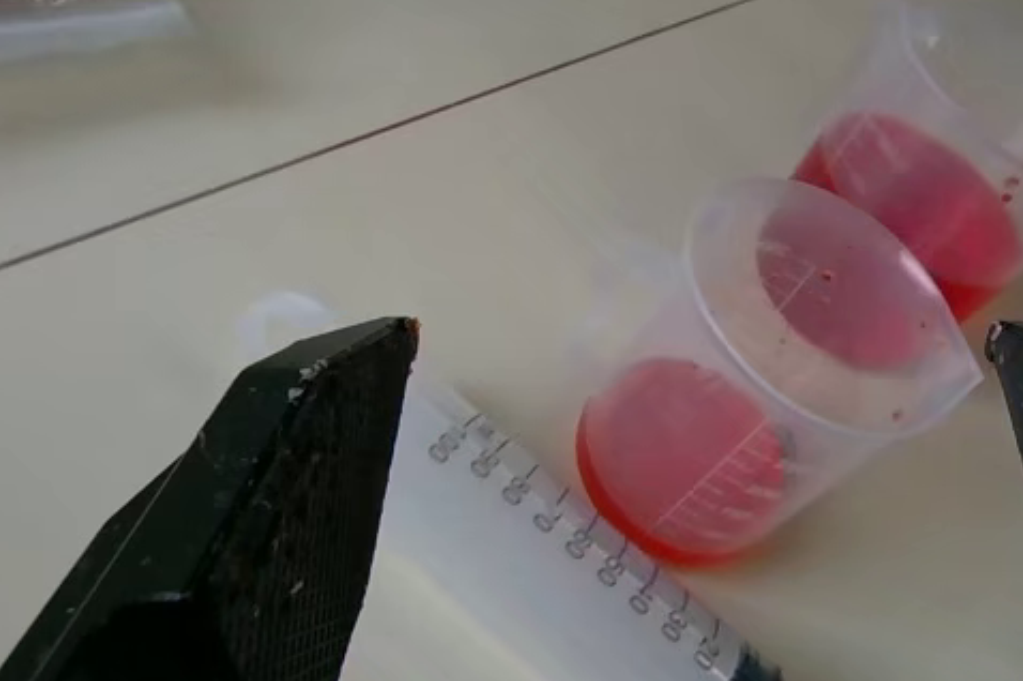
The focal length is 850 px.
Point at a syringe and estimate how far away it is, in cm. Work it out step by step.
Location: (518, 549)
Edge pixels: (541, 671), (643, 553)
Size in pixels = √((643 − 541)² + (671 − 553)²) = 156 px
Real size ≈ 3.7 cm
Distance = focal length × real size ÷ size in pixels = 850 × 3.7 ÷ 156 = 20.2 cm
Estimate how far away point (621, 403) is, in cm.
23.3
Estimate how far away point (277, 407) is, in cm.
6.9
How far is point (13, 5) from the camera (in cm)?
25.7
